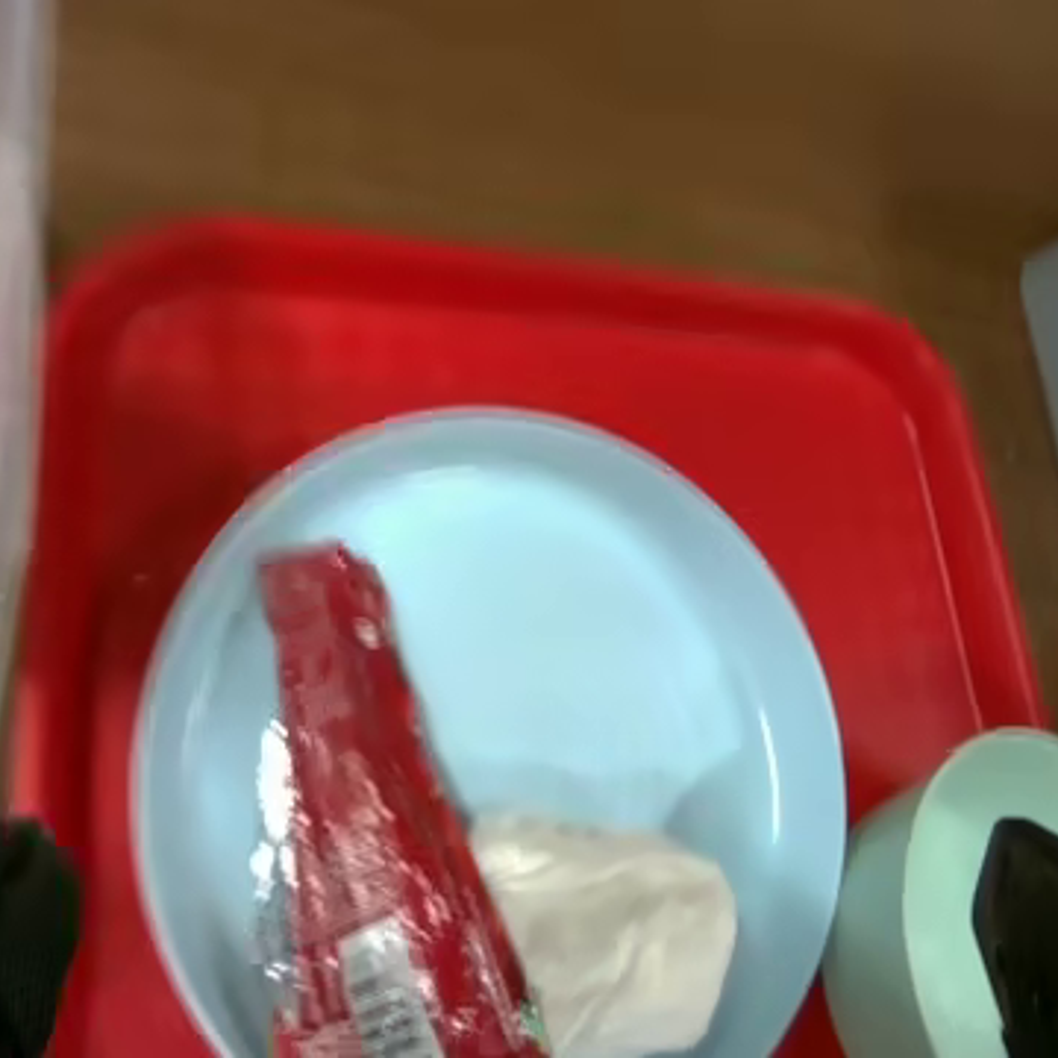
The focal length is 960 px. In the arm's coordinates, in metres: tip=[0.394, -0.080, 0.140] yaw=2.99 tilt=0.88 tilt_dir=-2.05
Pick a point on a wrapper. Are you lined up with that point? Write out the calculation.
Wrapper: pixel (368, 824)
Spot straight below the gripper: (314, 880)
Offset right in the picture ~ 0.010 m
Offset up in the picture ~ 0.012 m
Picture right, in the arm's axes = (cos(yaw), sin(yaw)) = (cos(2.99), sin(2.99)) = (-0.989, 0.151)
Picture up, in the arm's axes = (-sin(yaw), cos(yaw)) = (-0.151, -0.989)
Move = offset right * picture right + offset up * picture up = 0.010 * (-0.989, 0.151) + 0.012 * (-0.151, -0.989) = (-0.012, -0.010) m
Target = tip + move = (0.394, -0.080) + (-0.012, -0.010) = (0.382, -0.090) m
Distance to move = sqrt((-0.012)**2 + (-0.010)**2) = 0.016 m
Lined up (within 0.02 m)? 0.016 < 0.02, so yes
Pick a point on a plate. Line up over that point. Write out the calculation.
Plate: pixel (586, 615)
Spot straight below the gripper: (314, 880)
Offset right in the picture ~ 0.073 m
Offset up in the picture ~ 0.071 m
Picture right, in the arm's axes = (cos(yaw), sin(yaw)) = (cos(2.99), sin(2.99)) = (-0.989, 0.151)
Picture up, in the arm's axes = (-sin(yaw), cos(yaw)) = (-0.151, -0.989)
Move = offset right * picture right + offset up * picture up = 0.073 * (-0.989, 0.151) + 0.071 * (-0.151, -0.989) = (-0.083, -0.059) m
Target = tip + move = (0.394, -0.080) + (-0.083, -0.059) = (0.311, -0.139) m
Distance to move = sqrt((-0.083)**2 + (-0.059)**2) = 0.102 m
Already lined up (within 0.02 m)? 0.102 >= 0.02, so no
